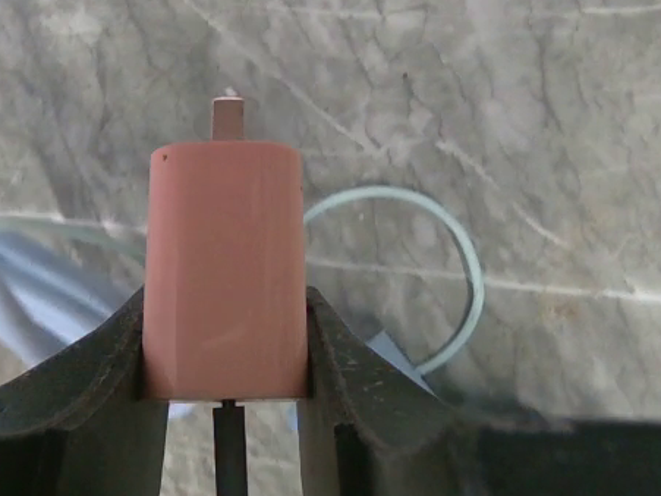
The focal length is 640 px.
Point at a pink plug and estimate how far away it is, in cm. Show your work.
Pixel: (223, 263)
Endpoints: (147, 248), (304, 248)
Apparent size = 304 − 147 = 157 px
Actual size ≈ 2.6 cm
Depth = focal length × actual size / apparent size = 640 × 2.6 / 157 = 10.6 cm
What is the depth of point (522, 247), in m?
0.180
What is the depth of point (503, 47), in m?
0.173
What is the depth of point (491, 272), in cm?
18.4
